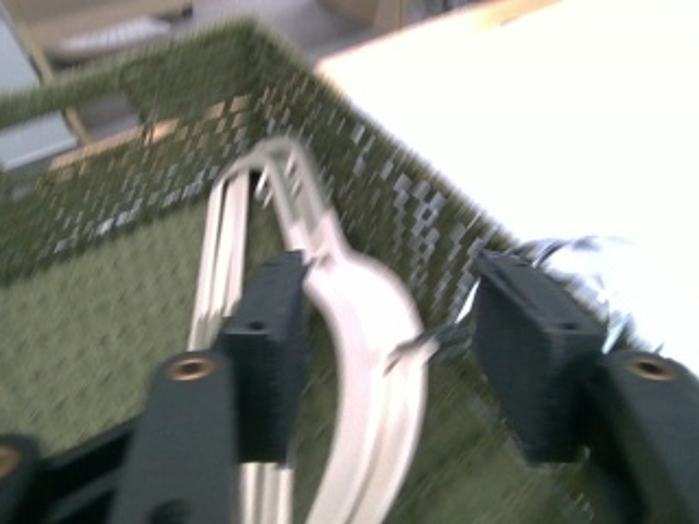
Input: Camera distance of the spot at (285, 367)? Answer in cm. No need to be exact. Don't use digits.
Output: eight centimetres
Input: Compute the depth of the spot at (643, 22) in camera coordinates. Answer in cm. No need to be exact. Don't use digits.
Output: fifty-three centimetres
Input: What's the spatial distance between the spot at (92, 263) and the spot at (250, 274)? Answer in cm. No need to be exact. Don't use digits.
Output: eleven centimetres
